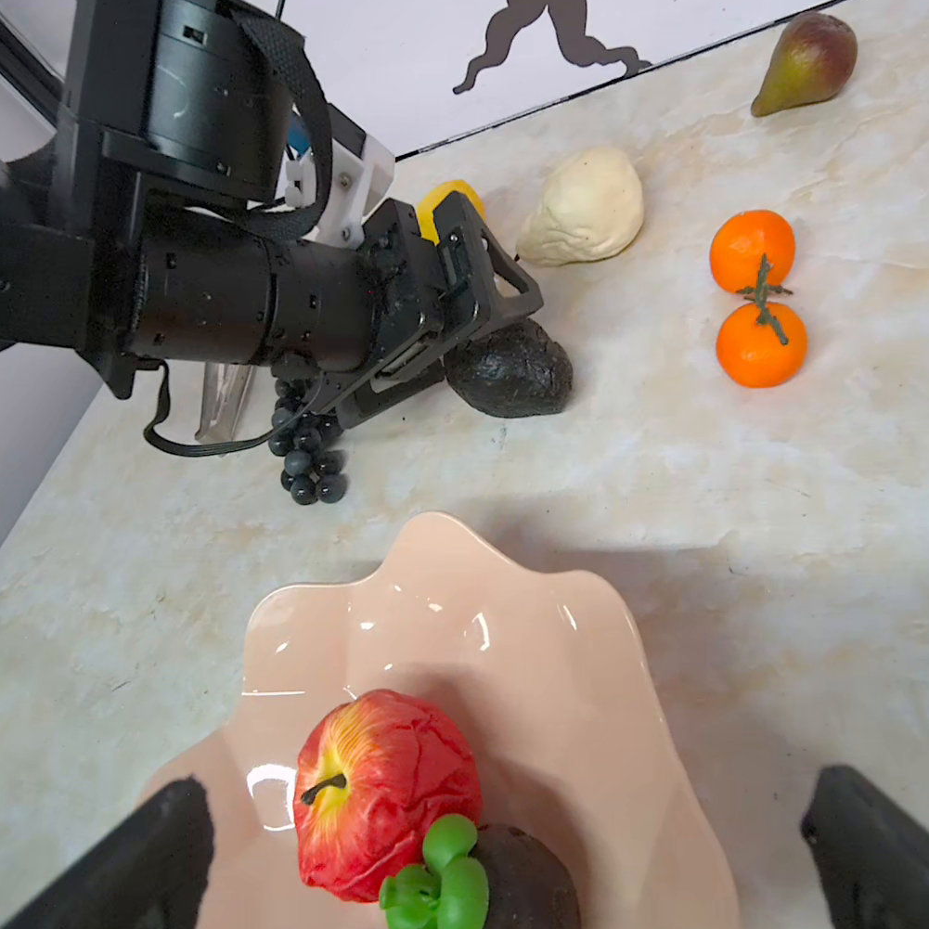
<question>Nudging the apple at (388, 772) sideways with fingers on its right side in the camera's view: toward the gripper or away from the gripper?</question>
<answer>Away from the gripper</answer>
<question>If the image were displayed upside down on a monitor, which of the apple or the dark bumpy avocado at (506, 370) would a viewer see further up the screen?</question>
<answer>The apple</answer>
<question>If they were matching objects, which would take up more pixels in this wrist-camera shot, the dark bumpy avocado or the apple?</question>
<answer>The apple</answer>
